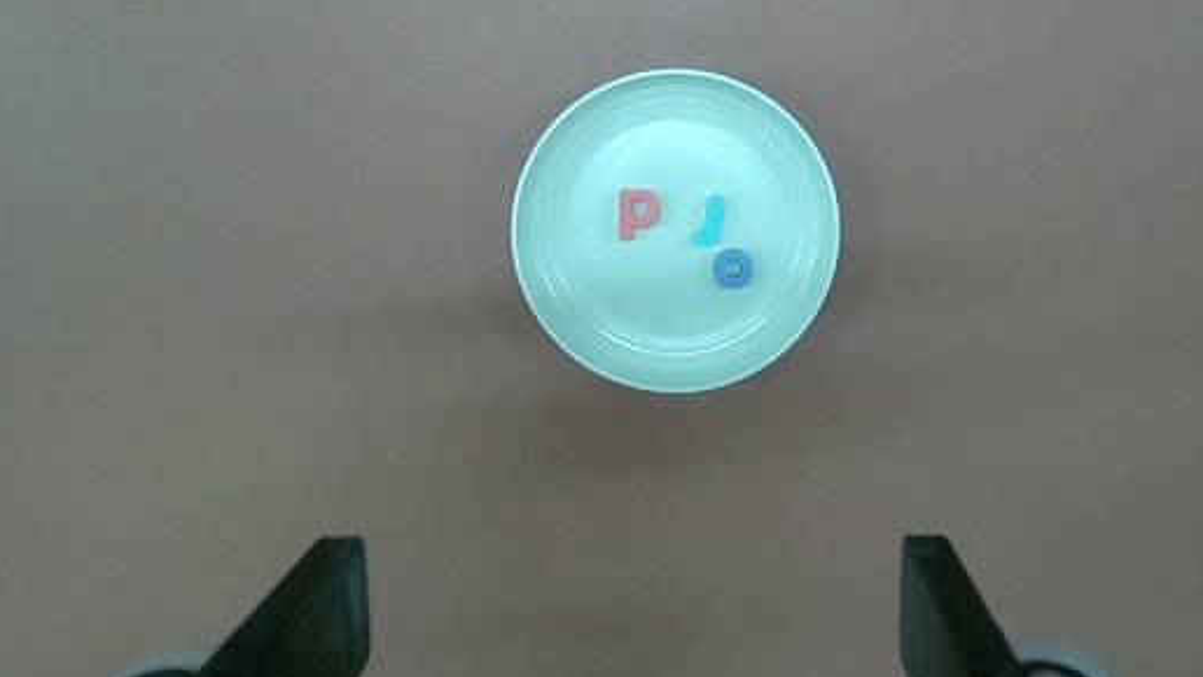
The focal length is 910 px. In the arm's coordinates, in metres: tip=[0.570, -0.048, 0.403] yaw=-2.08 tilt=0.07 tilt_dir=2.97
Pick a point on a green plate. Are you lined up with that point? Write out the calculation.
Green plate: pixel (673, 220)
Spot straight below the gripper: (663, 216)
Gap right in the image ~ 0.007 m
Gap up in the image ~ -0.003 m
Image right, in the arm's axes = (cos(yaw), sin(yaw)) = (cos(-2.08), sin(-2.08)) = (-0.487, -0.873)
Image up, in the arm's axes = (-sin(yaw), cos(yaw)) = (0.873, -0.487)
Move = gap right * image right + gap up * image up = 0.007 * (-0.487, -0.873) + (-0.003) * (0.873, -0.487) = (-0.006, -0.005) m
Target = tip + move = (0.570, -0.048) + (-0.006, -0.005) = (0.564, -0.053) m
Length of the move = sqrt((-0.006)**2 + (-0.005)**2) = 0.008 m
Lined up (within 0.02 m)? 0.008 < 0.02, so yes
